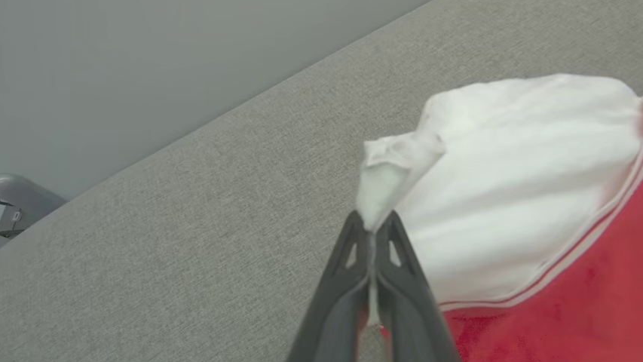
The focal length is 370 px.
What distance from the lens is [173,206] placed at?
27.4 cm

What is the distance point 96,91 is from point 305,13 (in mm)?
275

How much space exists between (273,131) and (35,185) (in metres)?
0.447

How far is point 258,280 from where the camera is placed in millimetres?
226

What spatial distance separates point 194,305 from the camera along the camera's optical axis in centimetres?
22.8

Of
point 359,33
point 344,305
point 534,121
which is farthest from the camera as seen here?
point 359,33

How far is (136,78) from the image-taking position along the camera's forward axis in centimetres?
47.5

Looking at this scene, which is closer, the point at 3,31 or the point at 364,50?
the point at 364,50

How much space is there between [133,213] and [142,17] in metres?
0.253

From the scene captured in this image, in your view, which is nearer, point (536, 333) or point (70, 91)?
point (536, 333)

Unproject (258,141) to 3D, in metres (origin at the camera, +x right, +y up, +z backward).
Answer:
(-0.047, 0.031, -0.289)

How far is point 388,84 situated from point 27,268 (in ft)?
0.996

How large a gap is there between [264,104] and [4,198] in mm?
452

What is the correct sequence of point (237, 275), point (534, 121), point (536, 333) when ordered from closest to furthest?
point (534, 121) → point (536, 333) → point (237, 275)

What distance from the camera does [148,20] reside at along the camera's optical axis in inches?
16.82

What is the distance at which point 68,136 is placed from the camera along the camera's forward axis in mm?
505

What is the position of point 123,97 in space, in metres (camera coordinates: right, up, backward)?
(-0.247, 0.105, -0.489)

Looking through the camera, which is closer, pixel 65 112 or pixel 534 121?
pixel 534 121

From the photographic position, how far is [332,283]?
7.7cm

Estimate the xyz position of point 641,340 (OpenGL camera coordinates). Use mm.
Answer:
(159, -80, -161)

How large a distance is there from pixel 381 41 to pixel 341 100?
0.080 meters

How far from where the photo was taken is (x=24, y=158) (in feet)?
1.665

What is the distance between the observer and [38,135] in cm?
48.7
